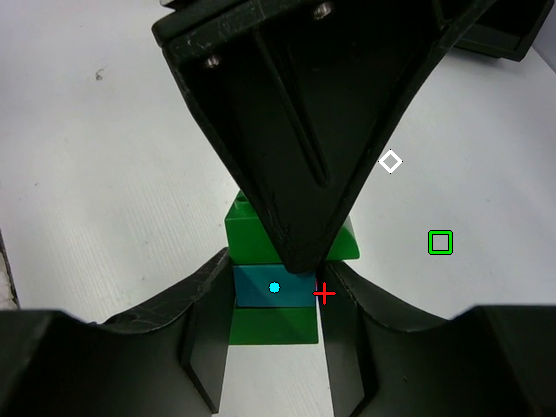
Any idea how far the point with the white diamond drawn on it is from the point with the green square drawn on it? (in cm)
10.5 centimeters

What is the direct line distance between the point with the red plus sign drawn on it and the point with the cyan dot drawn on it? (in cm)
1.9 centimeters

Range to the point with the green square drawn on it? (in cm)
36.3 centimeters

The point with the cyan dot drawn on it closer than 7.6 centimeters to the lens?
no

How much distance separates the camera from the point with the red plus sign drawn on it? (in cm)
13.1 centimeters

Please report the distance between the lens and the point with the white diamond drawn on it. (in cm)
39.3 centimeters

